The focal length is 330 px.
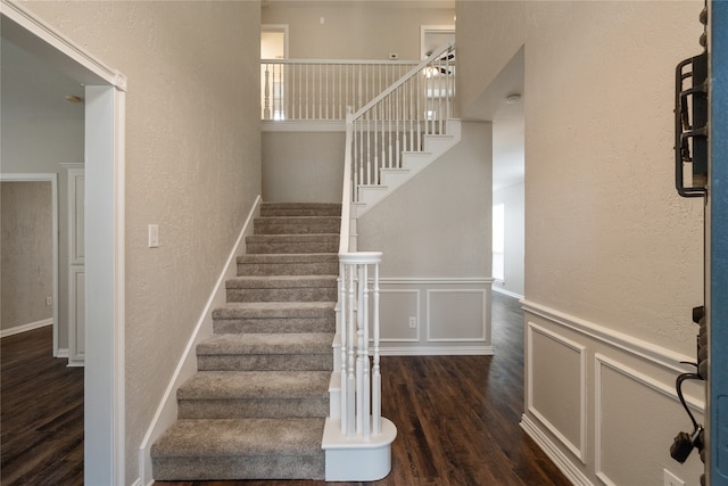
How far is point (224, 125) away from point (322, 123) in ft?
7.15

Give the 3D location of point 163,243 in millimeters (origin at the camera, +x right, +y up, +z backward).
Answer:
(-1163, 0, -1900)

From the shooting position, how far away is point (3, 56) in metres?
2.14

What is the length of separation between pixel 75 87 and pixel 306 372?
2.88 metres

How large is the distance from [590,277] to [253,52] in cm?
378

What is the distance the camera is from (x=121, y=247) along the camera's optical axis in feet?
4.97

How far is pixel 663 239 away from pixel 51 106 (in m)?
4.62

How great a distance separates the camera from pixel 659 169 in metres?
1.25

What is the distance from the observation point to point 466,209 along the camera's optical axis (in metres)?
3.81

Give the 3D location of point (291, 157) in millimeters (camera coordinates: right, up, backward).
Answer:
(-1060, 1252, -4812)

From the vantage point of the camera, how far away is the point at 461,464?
6.20 ft

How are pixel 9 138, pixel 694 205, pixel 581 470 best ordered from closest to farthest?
pixel 694 205 < pixel 581 470 < pixel 9 138

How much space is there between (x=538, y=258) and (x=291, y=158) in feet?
12.3

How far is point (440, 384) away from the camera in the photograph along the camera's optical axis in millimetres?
2982

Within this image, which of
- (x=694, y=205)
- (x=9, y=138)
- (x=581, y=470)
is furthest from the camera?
(x=9, y=138)

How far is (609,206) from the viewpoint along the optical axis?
4.86ft

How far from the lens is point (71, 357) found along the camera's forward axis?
3365 millimetres

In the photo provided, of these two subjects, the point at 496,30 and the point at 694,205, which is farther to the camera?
the point at 496,30

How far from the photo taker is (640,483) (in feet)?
4.40

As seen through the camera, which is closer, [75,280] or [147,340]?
[147,340]

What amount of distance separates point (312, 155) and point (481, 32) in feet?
8.73

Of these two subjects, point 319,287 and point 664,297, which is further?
point 319,287

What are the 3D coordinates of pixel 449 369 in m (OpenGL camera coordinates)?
(0.87, -1.29, -3.34)
